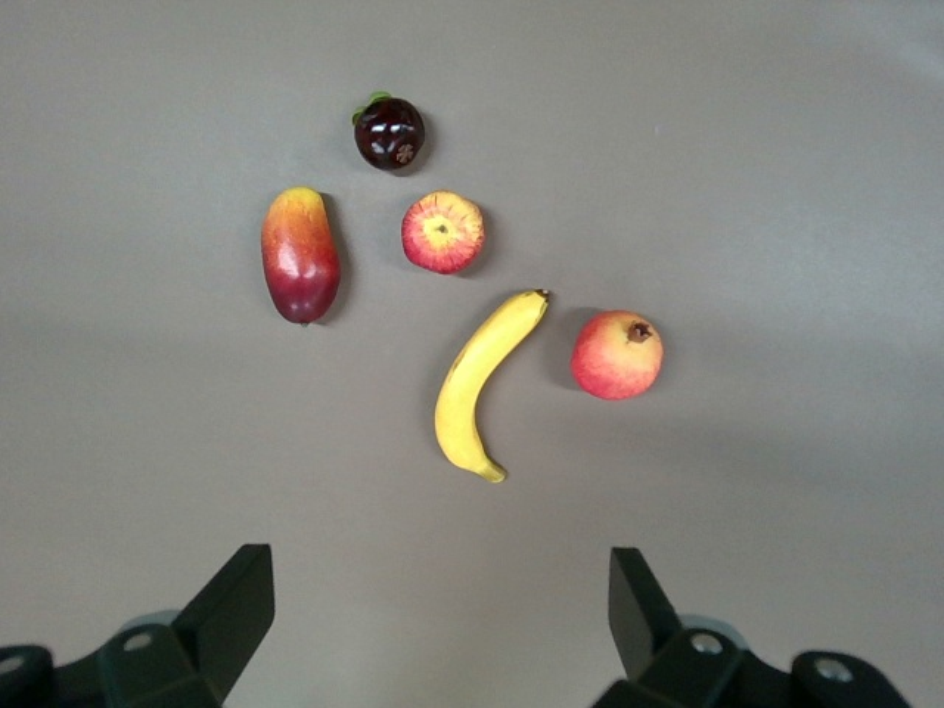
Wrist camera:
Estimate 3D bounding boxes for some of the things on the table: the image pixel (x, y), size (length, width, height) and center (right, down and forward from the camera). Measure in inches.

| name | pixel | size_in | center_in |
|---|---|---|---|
| red mango | [301, 266] | [4.6, 2.5, 2.2] | [-5.9, -3.5, 20.6] |
| yellow banana | [456, 431] | [7.3, 3.0, 1.5] | [0.5, 0.9, 21.2] |

